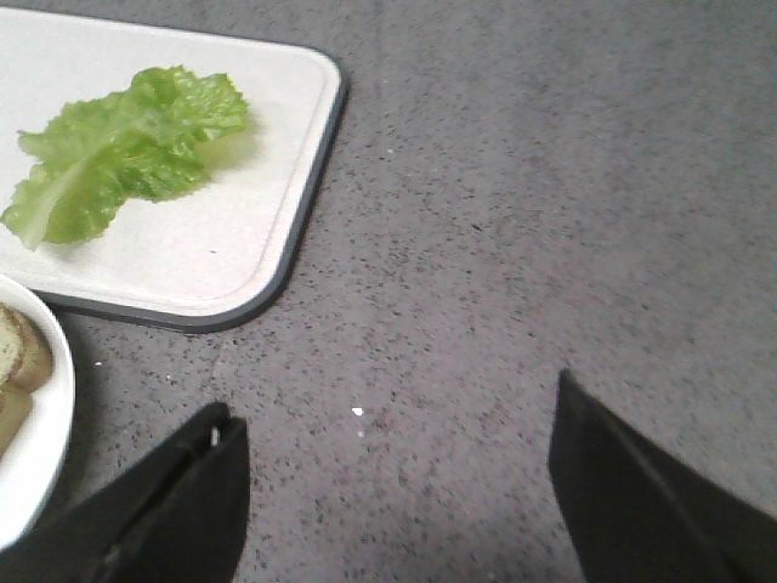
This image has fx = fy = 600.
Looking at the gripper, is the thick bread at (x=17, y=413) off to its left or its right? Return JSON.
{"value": "left"}

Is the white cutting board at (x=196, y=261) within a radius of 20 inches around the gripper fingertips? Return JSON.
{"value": true}

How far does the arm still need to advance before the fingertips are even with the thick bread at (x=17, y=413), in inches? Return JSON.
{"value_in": 4.9}

